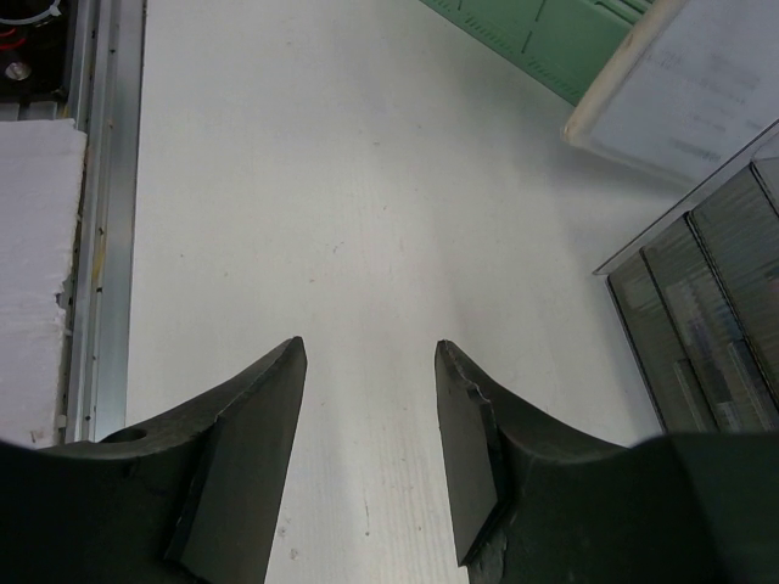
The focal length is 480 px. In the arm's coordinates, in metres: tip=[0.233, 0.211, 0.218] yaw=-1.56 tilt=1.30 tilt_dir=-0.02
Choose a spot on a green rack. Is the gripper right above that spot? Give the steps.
Green rack: at (561, 41)
Spot straight below the gripper: (343, 437)
Error right in the picture ≈ 0.179 m
Error up in the picture ≈ 0.344 m
Picture right, in the arm's axes = (cos(yaw), sin(yaw)) = (cos(-1.56), sin(-1.56)) = (0.011, -1.000)
Picture up, in the arm's axes = (-sin(yaw), cos(yaw)) = (1.000, 0.011)
Move = error right · picture right + error up · picture up = 0.179 · (0.011, -1.000) + 0.344 · (1.000, 0.011) = (0.346, -0.175) m
Target = tip + move = (0.233, 0.211) + (0.346, -0.175) = (0.579, 0.036) m
Length of the move = √(0.346² + (-0.175)²) = 0.388 m
Lined up (within 0.02 m)? 0.388 ≥ 0.02, so no
